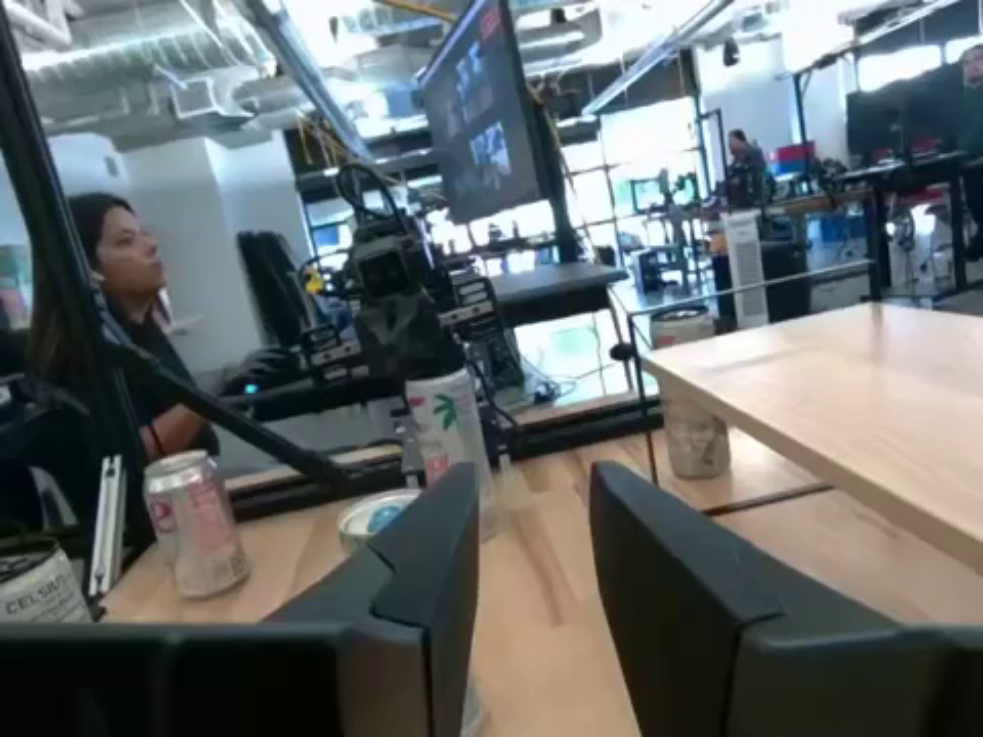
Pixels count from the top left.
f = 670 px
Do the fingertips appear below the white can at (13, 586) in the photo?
no
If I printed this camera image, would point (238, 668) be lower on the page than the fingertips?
yes
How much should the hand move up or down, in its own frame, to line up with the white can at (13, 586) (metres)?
0.15m down
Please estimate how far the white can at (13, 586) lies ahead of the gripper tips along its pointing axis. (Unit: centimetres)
16cm
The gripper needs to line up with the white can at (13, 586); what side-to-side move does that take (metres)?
0.23m to the left
